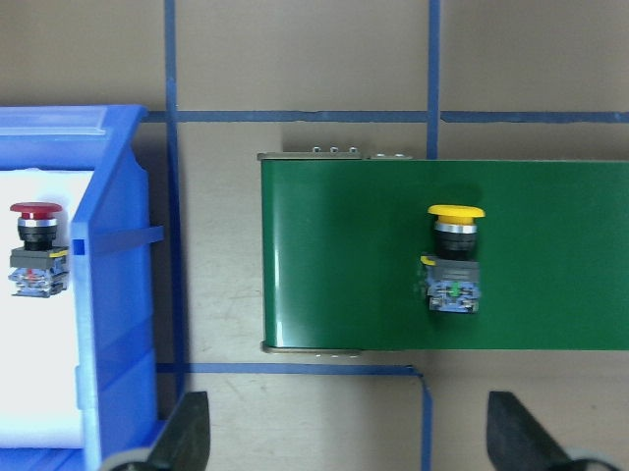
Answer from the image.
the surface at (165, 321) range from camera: 439 mm
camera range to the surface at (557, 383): 436 mm
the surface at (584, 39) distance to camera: 406 mm
